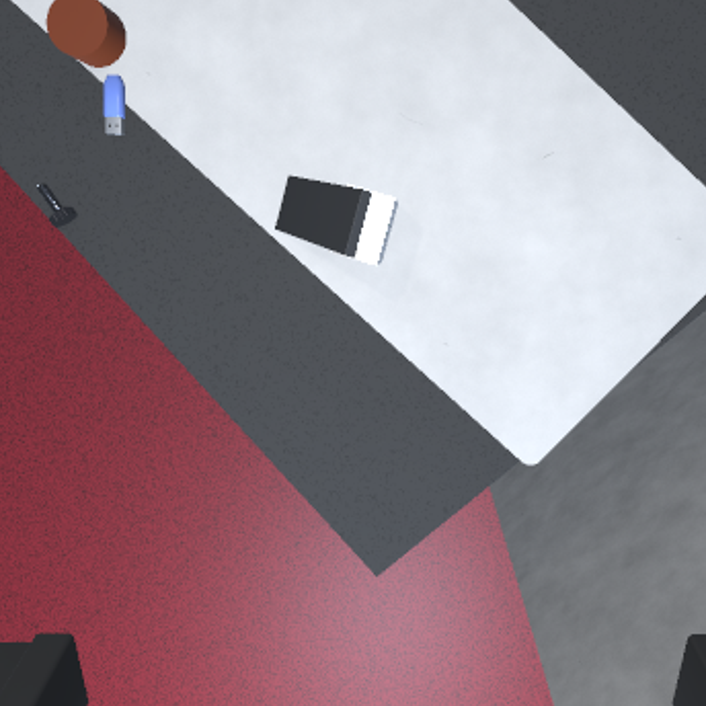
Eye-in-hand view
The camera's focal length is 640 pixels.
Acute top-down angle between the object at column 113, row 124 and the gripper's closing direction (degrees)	88°
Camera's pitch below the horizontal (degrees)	79°
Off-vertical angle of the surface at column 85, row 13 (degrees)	90°
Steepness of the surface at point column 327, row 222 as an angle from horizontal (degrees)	54°
